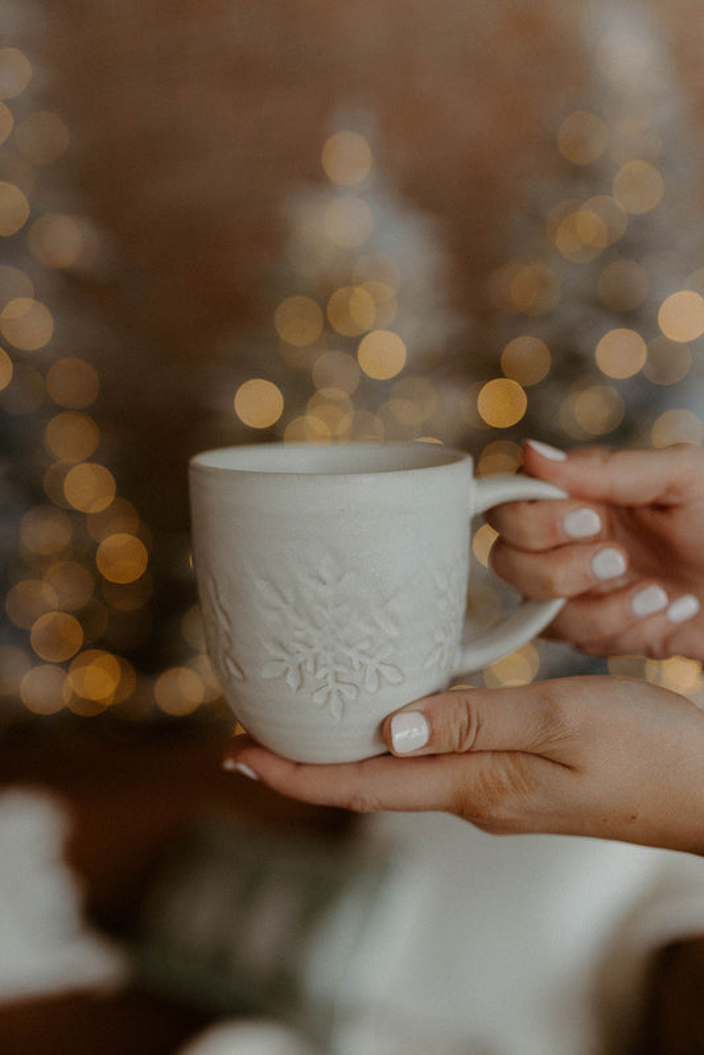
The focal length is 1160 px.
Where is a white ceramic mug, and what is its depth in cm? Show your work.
Pixel: (344, 585)
Endpoints: (222, 688), (526, 477)
Apparent span = sqrt((526 - 222)^2 + (688 - 477)^2) = 370 px
Real span ≈ 11.3 cm
Distance from the camera = focal length * real span / apparent span = 1160 * 11.3 / 370 = 35.4 cm
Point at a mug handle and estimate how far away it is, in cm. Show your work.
Pixel: (527, 610)
Endpoints: (501, 658), (519, 476)
Apparent span = sqrt((519 - 501)^2 + (658 - 476)^2) = 183 px
Real span ≈ 6.5 cm
Distance from the camera = focal length * real span / apparent span = 1160 * 6.5 / 183 = 41.2 cm
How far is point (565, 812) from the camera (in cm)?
40.7
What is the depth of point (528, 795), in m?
0.405
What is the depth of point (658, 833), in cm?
40.9
